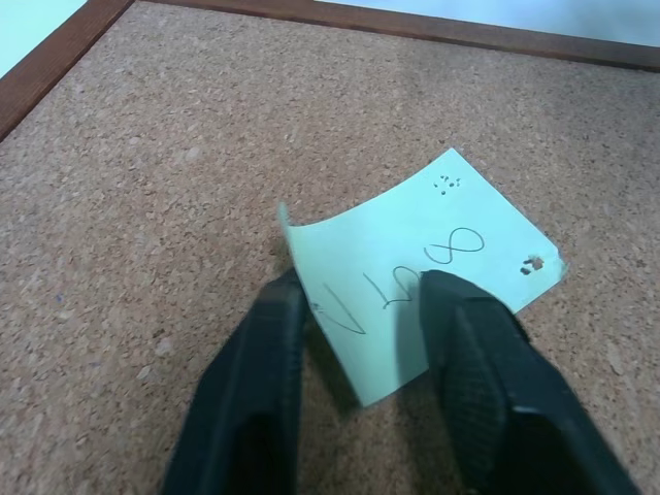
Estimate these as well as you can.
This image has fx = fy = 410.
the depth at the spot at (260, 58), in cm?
16.7 cm
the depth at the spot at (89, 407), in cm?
8.7 cm
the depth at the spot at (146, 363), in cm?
9.3 cm
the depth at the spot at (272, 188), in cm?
12.6 cm
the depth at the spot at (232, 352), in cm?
8.4 cm
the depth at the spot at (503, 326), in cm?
8.4 cm
